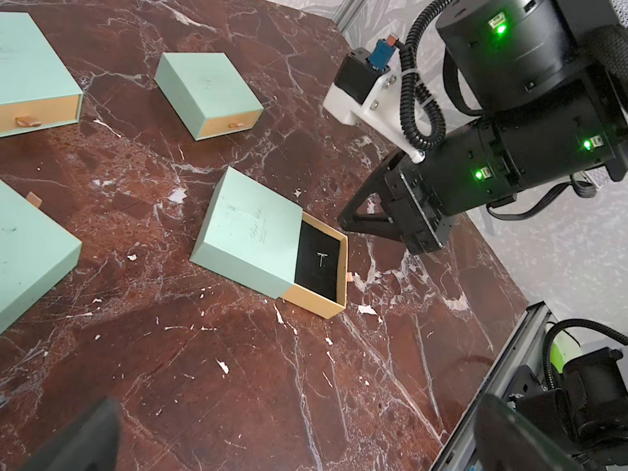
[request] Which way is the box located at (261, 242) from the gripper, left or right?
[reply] Left.
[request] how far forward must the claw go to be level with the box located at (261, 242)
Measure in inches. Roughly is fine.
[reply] 9 inches.
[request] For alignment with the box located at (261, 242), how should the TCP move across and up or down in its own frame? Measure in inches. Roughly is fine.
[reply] 1 inch left, 3 inches down.
